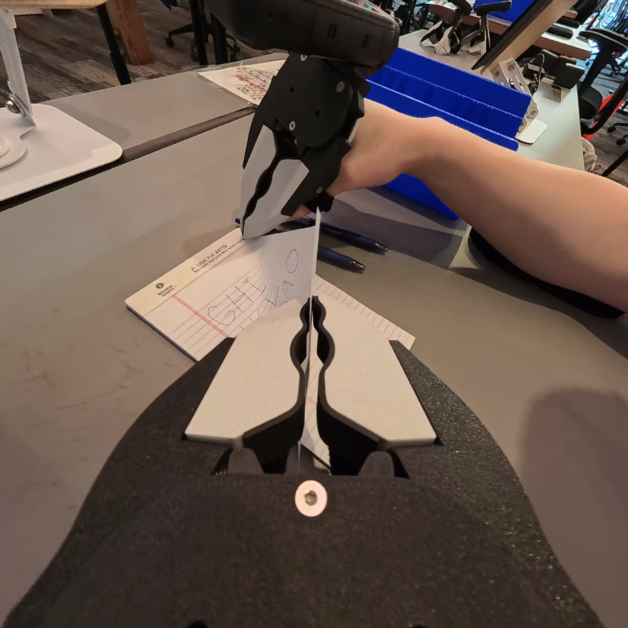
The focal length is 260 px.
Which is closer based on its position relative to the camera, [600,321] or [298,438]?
[298,438]

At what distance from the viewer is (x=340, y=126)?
179 millimetres

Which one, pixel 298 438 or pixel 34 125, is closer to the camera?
pixel 298 438

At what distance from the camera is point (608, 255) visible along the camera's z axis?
0.794ft

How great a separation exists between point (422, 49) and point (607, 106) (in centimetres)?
134.3

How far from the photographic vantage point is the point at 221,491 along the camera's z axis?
0.164 feet

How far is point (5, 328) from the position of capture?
0.18 meters

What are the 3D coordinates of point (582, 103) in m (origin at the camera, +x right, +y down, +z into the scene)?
(1.570, -1.232, 1.539)

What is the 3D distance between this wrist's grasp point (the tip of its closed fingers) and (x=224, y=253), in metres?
0.14

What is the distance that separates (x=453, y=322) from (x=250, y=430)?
0.787ft

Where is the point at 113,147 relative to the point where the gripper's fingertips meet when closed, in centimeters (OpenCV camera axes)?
(-23.6, -19.0, 16.7)

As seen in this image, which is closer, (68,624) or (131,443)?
(68,624)

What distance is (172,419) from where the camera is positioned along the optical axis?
67 millimetres

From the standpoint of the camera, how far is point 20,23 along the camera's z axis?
237.0cm

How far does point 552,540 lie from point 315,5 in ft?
1.08

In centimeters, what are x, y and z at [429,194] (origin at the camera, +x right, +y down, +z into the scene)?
(15.2, -15.7, 34.7)

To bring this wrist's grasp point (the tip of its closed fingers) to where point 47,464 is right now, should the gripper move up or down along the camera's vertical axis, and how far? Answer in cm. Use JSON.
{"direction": "down", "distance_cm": 9.1}

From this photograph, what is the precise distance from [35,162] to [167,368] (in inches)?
11.29

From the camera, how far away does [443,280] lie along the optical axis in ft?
0.93

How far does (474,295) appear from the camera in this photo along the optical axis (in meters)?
0.28

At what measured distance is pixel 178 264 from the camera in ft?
0.77

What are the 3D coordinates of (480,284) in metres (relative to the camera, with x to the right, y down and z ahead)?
(0.183, -0.033, 0.289)

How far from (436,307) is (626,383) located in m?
0.18

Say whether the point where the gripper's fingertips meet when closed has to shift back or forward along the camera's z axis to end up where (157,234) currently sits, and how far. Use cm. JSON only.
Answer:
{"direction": "forward", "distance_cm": 10.8}

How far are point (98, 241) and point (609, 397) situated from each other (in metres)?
0.47

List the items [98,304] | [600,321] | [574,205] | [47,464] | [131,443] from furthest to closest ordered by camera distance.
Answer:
[600,321]
[574,205]
[98,304]
[47,464]
[131,443]

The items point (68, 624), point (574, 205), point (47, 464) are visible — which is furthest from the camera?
point (574, 205)
